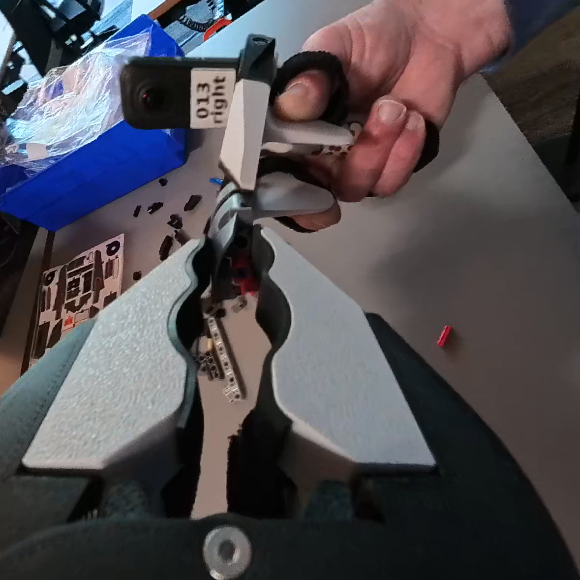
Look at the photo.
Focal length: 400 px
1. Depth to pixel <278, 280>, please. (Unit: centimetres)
roughly 10.7 centimetres
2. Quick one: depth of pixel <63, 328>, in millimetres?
roughly 479 millimetres
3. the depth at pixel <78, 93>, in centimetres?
roughly 47.8 centimetres
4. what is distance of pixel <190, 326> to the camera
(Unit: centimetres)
roughly 10.3 centimetres
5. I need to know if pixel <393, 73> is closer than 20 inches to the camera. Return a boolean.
true
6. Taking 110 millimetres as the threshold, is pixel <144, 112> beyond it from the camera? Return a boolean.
true
